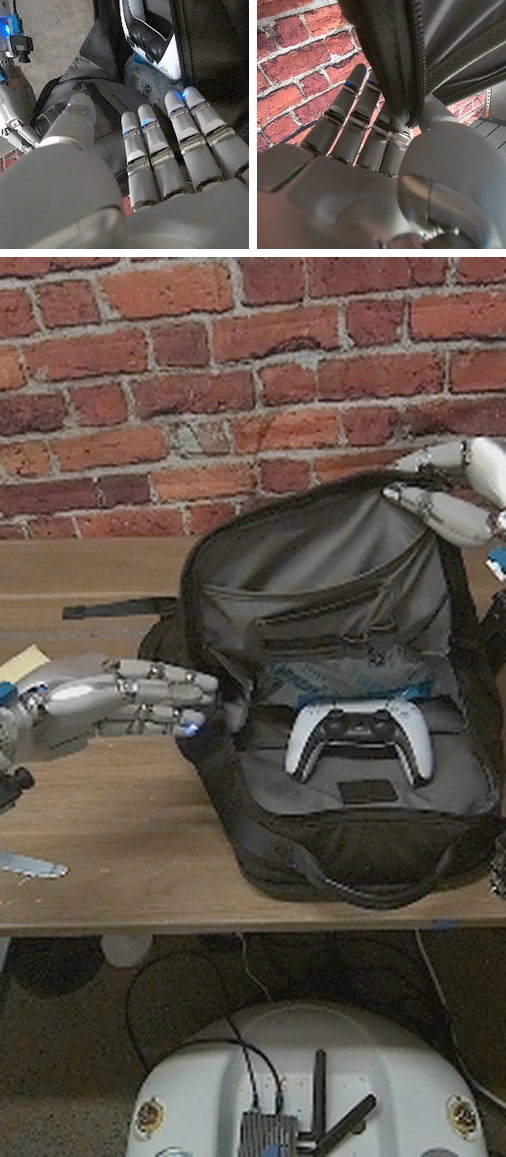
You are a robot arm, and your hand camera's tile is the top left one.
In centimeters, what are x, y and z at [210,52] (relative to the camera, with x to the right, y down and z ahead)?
(8.2, -6.2, 19.2)

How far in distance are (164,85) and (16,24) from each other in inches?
10.67

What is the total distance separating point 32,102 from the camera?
446mm

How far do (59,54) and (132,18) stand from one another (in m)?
0.767

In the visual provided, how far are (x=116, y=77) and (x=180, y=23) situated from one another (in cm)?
26.7

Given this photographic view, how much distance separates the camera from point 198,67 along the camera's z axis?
20.2 centimetres

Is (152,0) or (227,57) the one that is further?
(152,0)

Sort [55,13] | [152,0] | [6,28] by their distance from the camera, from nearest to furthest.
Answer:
1. [152,0]
2. [6,28]
3. [55,13]

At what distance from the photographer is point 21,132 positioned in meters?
0.397

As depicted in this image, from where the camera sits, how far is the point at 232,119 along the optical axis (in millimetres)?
204

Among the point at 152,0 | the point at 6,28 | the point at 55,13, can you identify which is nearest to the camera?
the point at 152,0

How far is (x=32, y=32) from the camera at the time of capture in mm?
952

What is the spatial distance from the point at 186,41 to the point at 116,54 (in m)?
0.261

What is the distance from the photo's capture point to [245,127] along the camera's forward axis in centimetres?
20.0

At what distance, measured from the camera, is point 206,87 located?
0.206 m

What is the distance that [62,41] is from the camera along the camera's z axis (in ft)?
3.311

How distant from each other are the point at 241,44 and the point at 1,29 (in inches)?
14.87

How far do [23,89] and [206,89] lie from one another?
35.8 cm

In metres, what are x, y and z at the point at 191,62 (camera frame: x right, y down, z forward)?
(0.067, -0.055, 0.202)

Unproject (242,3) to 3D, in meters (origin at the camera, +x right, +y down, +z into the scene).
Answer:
(0.103, -0.095, 0.176)

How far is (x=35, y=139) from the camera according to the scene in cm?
39.6

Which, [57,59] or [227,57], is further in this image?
[57,59]

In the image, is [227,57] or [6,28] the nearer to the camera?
[227,57]
